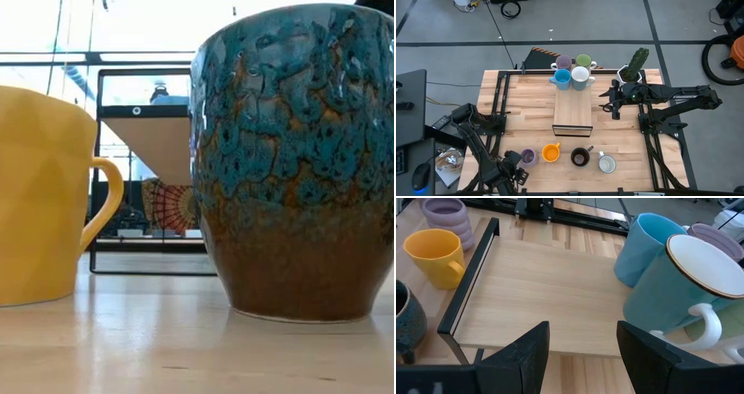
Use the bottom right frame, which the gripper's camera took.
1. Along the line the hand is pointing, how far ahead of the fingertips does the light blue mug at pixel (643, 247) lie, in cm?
16.0
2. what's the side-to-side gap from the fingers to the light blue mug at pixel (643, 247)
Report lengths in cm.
right: 9.5
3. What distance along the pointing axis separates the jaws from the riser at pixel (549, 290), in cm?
15.8
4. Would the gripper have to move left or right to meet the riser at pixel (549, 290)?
left
